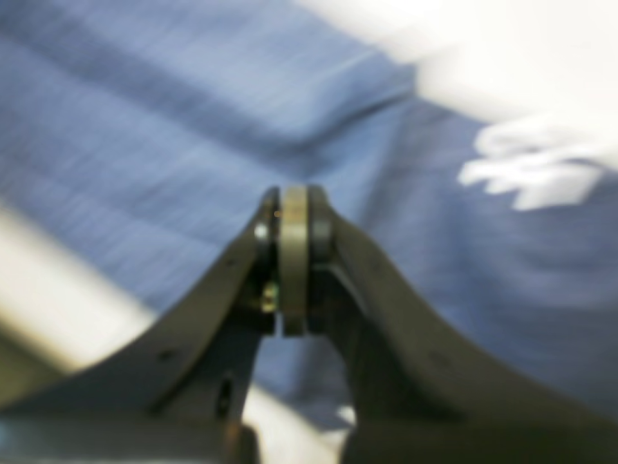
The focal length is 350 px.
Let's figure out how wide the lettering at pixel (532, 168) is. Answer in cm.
6.0
